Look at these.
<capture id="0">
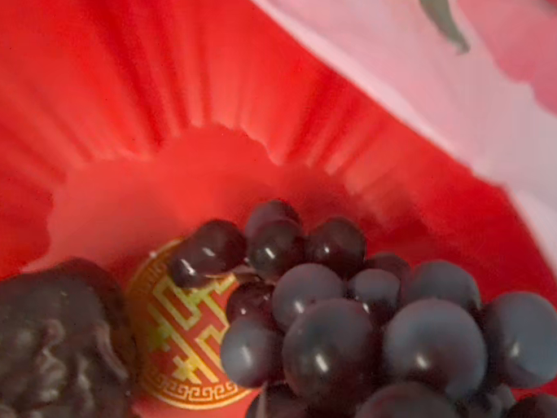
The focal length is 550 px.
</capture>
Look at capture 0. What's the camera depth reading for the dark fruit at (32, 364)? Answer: 16.3 centimeters
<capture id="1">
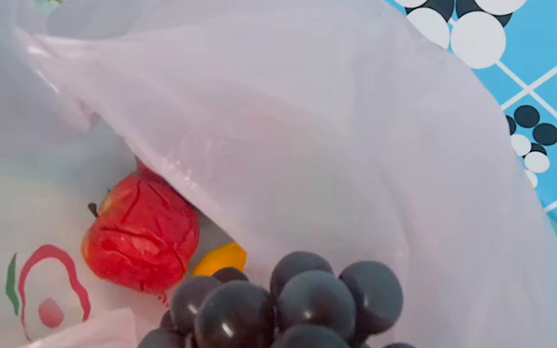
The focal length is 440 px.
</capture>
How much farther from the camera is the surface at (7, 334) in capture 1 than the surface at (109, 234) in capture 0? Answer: 6.8 centimeters
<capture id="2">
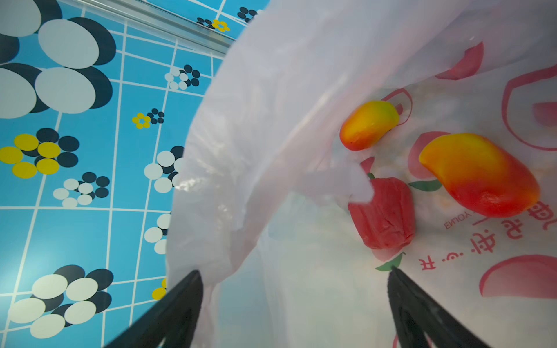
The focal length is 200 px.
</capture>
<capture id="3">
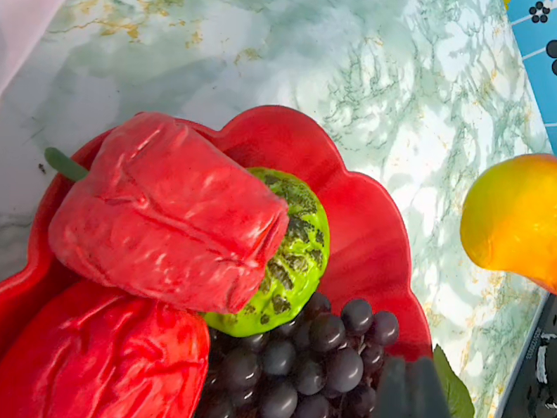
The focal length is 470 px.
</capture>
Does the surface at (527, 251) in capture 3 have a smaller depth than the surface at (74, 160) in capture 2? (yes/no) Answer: yes
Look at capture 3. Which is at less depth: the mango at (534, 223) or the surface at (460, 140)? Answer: the mango at (534, 223)
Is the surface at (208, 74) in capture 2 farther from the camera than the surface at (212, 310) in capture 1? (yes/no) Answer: yes
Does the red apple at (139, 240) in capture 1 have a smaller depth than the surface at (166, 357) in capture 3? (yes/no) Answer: no
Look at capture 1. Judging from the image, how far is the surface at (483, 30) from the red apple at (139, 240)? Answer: 36.8 centimeters
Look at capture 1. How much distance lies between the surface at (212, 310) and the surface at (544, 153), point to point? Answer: 46.0 centimeters
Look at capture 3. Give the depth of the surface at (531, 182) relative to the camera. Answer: 16.1 centimeters
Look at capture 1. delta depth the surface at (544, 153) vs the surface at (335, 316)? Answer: 35.4 centimeters
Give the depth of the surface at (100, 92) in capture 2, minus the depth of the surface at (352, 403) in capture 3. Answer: 11.8 centimeters
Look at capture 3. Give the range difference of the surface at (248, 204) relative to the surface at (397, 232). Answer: -13.8 centimeters
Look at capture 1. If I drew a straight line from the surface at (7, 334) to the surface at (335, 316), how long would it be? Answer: 27.1 centimeters
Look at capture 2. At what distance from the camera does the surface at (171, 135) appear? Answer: 45.7 centimeters
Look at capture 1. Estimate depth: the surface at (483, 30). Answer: 42.8 centimeters
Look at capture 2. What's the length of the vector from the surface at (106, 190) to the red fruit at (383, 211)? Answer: 53.0 centimeters
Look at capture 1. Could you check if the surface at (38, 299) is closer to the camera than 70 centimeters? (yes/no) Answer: yes
